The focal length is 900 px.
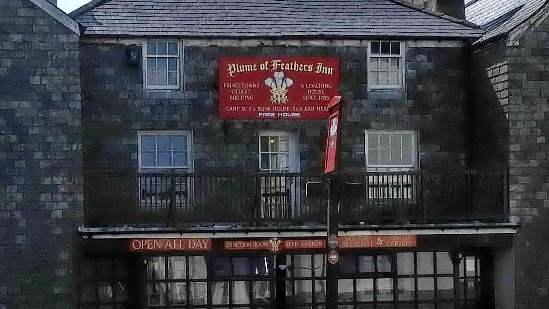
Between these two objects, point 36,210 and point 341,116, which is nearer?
point 341,116

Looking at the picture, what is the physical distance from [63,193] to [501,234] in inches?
334

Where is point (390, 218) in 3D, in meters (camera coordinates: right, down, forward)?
(2.24, 1.24, 17.38)

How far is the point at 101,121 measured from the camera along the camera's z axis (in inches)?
707

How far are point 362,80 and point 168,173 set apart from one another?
14.9 ft

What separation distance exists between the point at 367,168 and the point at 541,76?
12.9 ft

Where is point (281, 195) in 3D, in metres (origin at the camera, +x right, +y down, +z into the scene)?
(0.15, 0.83, 18.11)

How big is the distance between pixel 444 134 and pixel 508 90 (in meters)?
1.90

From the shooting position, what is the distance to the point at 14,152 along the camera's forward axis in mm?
16688

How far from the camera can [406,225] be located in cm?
1744

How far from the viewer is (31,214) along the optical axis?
1670cm

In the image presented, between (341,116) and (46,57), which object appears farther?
(46,57)

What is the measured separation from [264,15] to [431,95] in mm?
3931

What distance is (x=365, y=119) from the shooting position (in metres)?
18.7

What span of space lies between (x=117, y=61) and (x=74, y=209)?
320cm

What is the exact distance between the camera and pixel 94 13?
723 inches

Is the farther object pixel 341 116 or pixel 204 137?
pixel 204 137

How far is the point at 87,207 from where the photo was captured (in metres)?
16.9

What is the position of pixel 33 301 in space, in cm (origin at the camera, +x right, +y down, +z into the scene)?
(-447, 273, 1664)

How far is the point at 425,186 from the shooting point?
18.4 meters

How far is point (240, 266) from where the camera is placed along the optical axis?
1780 cm
